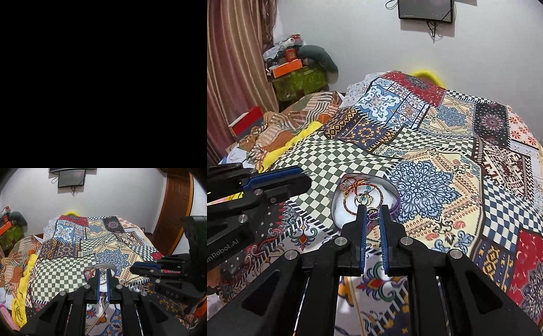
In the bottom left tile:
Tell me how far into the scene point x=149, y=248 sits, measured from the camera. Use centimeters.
39.0 cm
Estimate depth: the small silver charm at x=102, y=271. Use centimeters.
24.1 cm
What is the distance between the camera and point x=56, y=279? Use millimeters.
213 mm
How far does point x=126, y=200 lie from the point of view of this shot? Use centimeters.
124.1 cm
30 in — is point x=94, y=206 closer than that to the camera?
No
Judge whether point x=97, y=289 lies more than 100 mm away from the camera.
No
